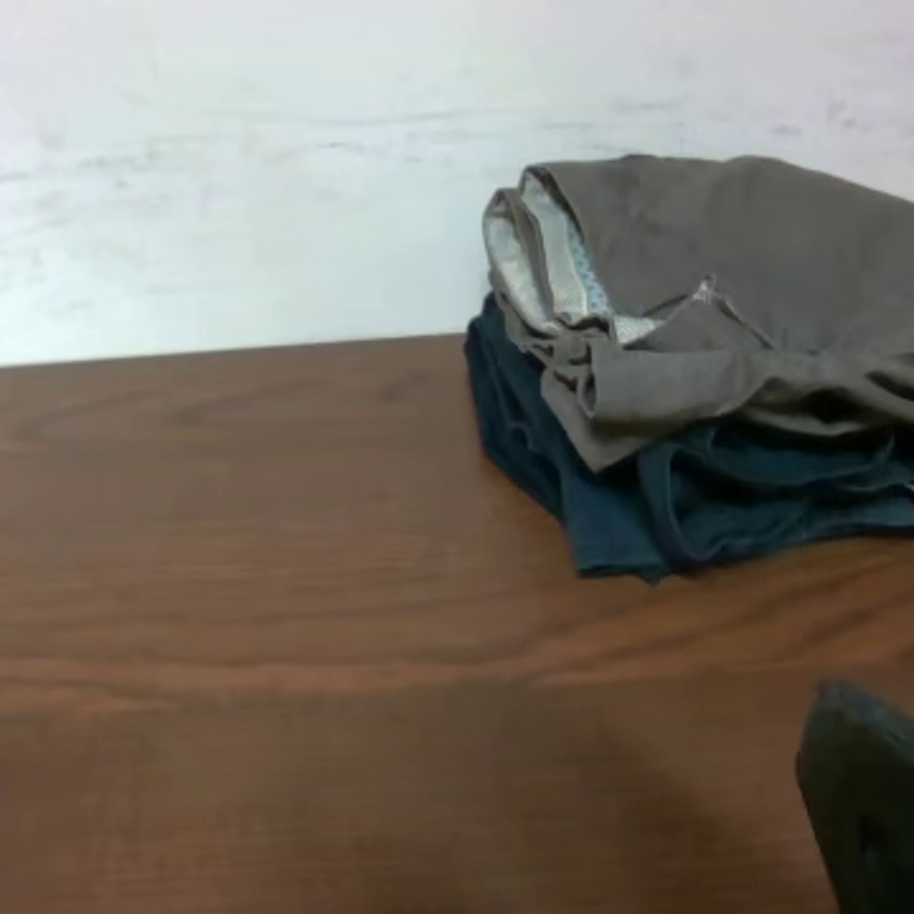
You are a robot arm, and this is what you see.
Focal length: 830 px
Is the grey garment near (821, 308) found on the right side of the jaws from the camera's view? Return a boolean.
true

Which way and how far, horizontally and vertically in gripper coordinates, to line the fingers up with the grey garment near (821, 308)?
right 0.219 m and down 0.035 m

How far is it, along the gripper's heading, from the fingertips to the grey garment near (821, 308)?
about 0.341 m

